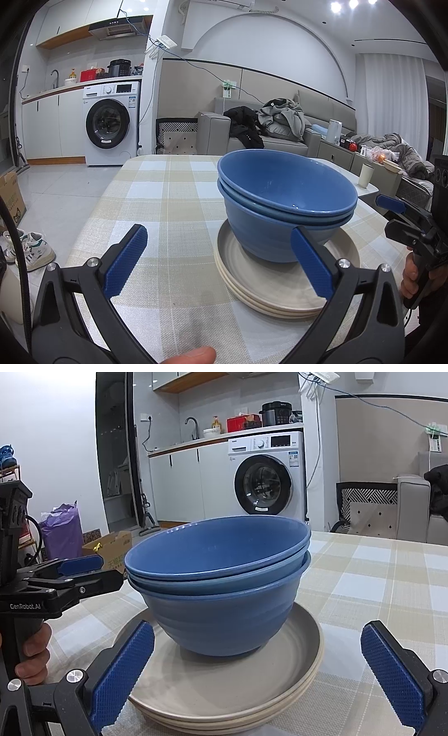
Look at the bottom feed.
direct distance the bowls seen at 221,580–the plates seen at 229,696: 0.12 m
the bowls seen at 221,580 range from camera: 0.17 m
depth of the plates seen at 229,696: 0.20 m
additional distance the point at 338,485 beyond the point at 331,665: 1.91 m
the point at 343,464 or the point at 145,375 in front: the point at 343,464
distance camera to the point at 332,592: 0.38 m
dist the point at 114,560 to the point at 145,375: 2.63 m
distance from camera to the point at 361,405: 1.80 m
